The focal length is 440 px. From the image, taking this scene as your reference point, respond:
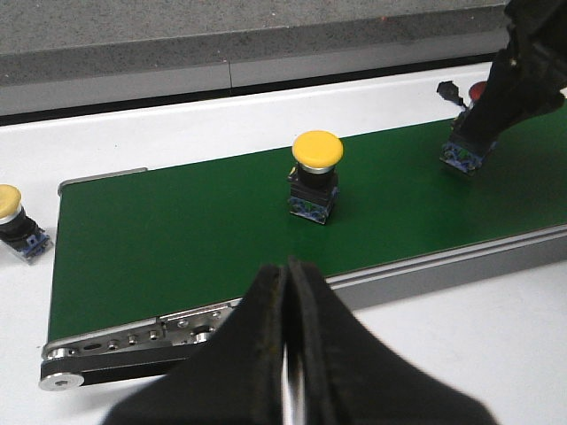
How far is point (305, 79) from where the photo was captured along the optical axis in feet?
1.993

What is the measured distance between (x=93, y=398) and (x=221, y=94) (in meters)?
0.392

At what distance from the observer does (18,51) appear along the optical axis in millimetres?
486

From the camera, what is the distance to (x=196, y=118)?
0.565 meters

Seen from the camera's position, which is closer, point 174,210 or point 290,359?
point 290,359

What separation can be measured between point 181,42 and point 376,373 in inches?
20.22

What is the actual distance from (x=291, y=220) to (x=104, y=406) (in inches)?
8.16

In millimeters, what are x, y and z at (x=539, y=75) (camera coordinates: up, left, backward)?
(74, -159, -274)

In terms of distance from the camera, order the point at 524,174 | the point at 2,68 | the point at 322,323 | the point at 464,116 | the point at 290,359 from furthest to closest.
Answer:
the point at 2,68
the point at 524,174
the point at 464,116
the point at 290,359
the point at 322,323

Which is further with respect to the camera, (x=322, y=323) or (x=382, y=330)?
(x=382, y=330)

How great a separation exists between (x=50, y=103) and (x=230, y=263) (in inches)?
14.17

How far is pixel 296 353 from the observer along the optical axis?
0.099m

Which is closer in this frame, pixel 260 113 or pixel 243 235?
pixel 243 235

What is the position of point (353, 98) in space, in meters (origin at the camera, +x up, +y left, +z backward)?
(0.131, -0.094, -0.595)

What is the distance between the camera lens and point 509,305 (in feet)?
1.335

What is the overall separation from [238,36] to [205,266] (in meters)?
0.304

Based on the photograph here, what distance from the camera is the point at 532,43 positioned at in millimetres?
283

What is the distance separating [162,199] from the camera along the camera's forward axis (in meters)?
0.390

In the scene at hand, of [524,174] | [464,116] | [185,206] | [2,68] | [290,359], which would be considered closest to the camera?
[290,359]

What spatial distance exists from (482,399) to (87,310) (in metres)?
0.315

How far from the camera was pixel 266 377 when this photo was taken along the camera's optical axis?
0.207ft

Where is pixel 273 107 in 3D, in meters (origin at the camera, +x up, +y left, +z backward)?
(0.116, 0.015, -0.582)

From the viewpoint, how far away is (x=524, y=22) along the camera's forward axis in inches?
11.39
